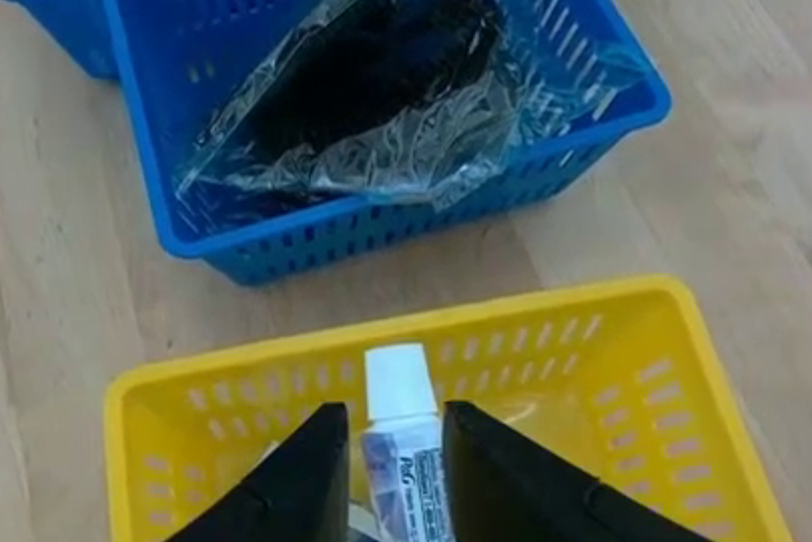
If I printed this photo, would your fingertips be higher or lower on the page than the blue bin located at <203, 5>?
In the photo, the fingertips appear lower than the blue bin located at <203, 5>.
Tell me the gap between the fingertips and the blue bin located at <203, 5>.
The blue bin located at <203, 5> is located 0.185m from the end effector's fingertips.
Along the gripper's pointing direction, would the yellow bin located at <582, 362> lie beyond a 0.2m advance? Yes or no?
no
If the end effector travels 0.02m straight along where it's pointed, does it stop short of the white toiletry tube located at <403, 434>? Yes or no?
yes
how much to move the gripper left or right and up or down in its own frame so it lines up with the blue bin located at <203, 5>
To line the gripper up with the blue bin located at <203, 5> in its own frame, it should move 0.056m left and 0.078m up.
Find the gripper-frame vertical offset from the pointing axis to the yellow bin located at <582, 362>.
The up/down offset of the yellow bin located at <582, 362> from the tool axis, in gripper coordinates, is 0.026m down.
